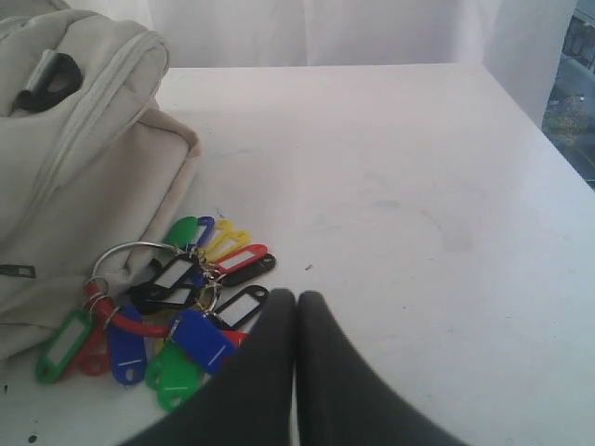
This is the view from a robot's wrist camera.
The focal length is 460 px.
Question: Work out how far the key tags located at (x=203, y=340) is from the camera's viewpoint.
1: 24 inches
2: 11 inches
Answer: 2

Question: Work out how far the spot at (x=155, y=394) is from the camera's viewpoint.
1: 6 inches
2: 11 inches
3: 3 inches
Answer: 2

Question: Work out how far the spot at (x=294, y=127) is from the camera's viewpoint.
1: 41 inches
2: 21 inches
Answer: 2

Question: Work out how far the spot at (x=545, y=386) is from the camera's viewpoint.
1: 11 inches
2: 5 inches
Answer: 1

Question: Work out how far the spot at (x=55, y=419) is from the camera's viewpoint.
1: 21 inches
2: 44 inches
3: 90 inches
4: 10 inches
Answer: 4

